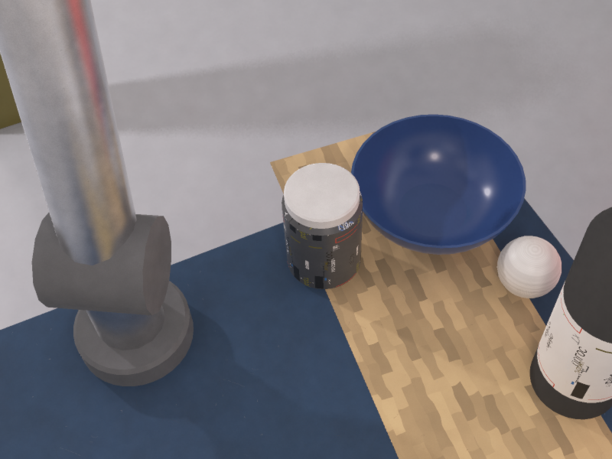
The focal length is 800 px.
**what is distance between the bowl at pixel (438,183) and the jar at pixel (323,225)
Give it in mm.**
232 mm

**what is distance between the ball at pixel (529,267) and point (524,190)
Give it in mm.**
100 mm

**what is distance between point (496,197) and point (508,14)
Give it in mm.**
1402 mm

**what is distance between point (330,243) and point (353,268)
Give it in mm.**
73 mm

